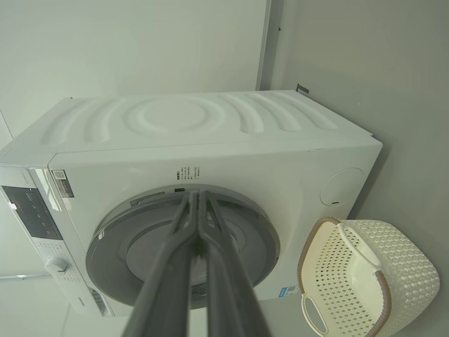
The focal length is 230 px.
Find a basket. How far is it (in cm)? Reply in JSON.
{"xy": [358, 252], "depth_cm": 40.8}
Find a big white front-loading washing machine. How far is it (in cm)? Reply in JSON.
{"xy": [96, 172], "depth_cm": 42.4}
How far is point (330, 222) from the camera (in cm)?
52.1
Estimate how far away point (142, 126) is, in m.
0.530
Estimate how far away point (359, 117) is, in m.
0.569
